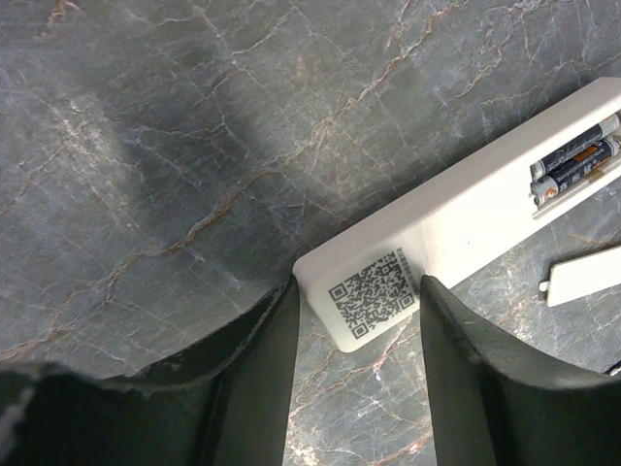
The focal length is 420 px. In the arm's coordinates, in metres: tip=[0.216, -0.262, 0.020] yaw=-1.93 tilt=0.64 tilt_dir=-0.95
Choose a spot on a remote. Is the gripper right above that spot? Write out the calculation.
Remote: pixel (471, 204)
Where the gripper would land: (359, 286)
Error right in the picture ≈ 0.037 m
Error up in the picture ≈ 0.029 m
Picture right, in the arm's axes = (cos(yaw), sin(yaw)) = (cos(-1.93), sin(-1.93)) = (-0.352, -0.936)
Picture up, in the arm's axes = (-sin(yaw), cos(yaw)) = (0.936, -0.352)
Move = error right × picture right + error up × picture up = 0.037 × (-0.352, -0.936) + 0.029 × (0.936, -0.352) = (0.014, -0.045) m
Goal = tip + move = (0.216, -0.262) + (0.014, -0.045) = (0.230, -0.307) m
Distance to move = √(0.014² + (-0.045)²) = 0.047 m
Lined up (within 0.02 m)? 0.047 ≥ 0.02, so no
